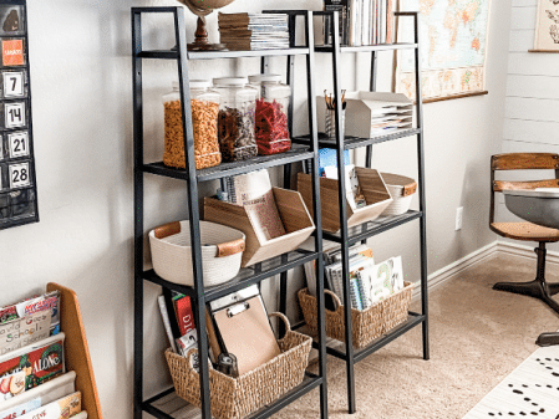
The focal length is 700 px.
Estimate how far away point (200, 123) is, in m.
2.00
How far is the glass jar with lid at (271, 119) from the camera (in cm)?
222.5
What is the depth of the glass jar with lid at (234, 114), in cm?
212.9
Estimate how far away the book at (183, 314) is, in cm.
232.6
